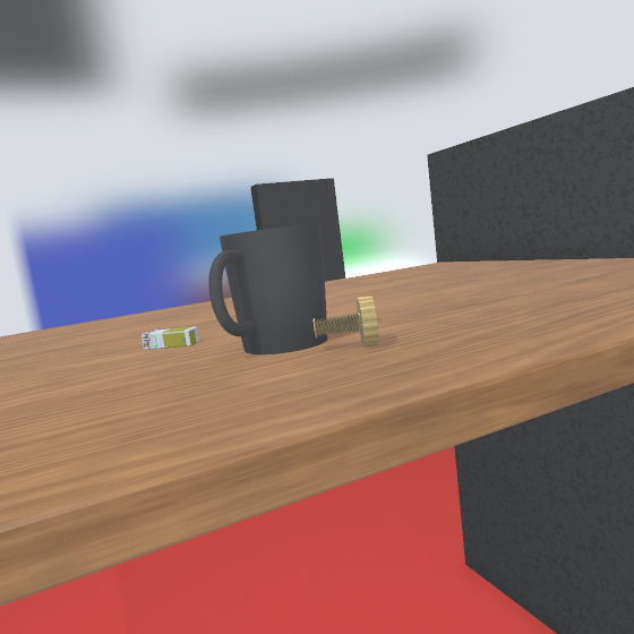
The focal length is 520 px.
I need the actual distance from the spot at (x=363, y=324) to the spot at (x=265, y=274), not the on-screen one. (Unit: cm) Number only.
8.6
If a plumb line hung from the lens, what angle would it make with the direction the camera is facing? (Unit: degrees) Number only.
81
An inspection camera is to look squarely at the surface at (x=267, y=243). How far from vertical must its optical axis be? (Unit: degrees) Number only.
88
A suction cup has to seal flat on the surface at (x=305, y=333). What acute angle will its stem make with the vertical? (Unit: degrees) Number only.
85
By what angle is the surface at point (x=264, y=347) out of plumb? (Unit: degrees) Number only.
5
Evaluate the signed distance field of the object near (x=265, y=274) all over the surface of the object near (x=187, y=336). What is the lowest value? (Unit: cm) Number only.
7.0
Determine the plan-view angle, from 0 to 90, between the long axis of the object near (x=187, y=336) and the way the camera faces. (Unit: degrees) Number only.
75
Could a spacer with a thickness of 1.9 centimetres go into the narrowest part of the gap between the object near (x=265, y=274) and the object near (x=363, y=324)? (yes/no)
no
